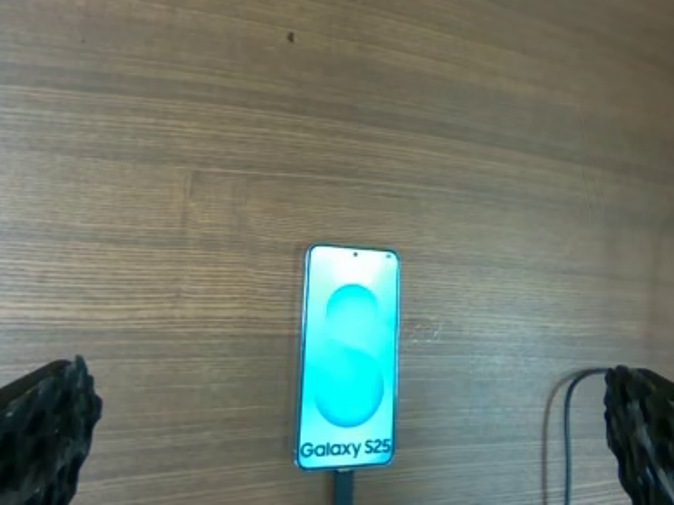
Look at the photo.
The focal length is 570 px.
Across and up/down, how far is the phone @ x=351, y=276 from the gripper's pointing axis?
Left: 0.5 centimetres, down: 15.0 centimetres.
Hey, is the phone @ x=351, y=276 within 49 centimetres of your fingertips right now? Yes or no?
Yes.
